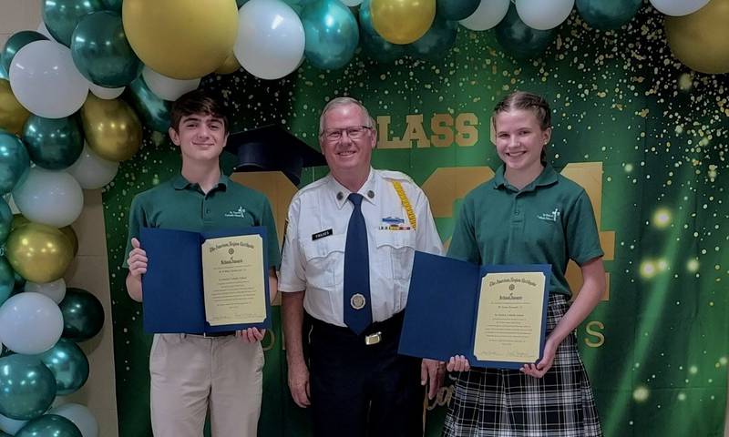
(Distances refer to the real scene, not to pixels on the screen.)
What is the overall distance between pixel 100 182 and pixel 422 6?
1.51m

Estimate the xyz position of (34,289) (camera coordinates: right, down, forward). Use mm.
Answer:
(-1324, 287, 2275)

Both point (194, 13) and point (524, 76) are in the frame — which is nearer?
point (194, 13)

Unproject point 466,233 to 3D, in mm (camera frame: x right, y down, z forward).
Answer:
(334, 49, 1865)

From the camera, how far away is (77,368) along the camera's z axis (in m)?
2.30

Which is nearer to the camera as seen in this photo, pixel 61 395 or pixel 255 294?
pixel 255 294

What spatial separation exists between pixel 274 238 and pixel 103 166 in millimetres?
874

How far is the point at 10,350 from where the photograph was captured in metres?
2.23

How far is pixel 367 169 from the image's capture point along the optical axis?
2105 mm

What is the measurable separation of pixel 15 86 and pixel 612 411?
274 centimetres

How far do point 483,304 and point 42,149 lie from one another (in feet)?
5.62

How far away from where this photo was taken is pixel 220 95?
247cm

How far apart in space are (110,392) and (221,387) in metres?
1.03

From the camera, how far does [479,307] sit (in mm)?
1733

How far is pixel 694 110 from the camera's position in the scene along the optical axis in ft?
7.72

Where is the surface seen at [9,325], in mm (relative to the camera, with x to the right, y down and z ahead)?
(-1319, 398, 2109)

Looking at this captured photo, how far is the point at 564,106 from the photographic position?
7.84 feet

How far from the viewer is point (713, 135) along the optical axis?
2.36m

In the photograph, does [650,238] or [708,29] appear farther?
[650,238]

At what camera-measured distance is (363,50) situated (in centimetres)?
236

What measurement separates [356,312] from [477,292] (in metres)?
0.46
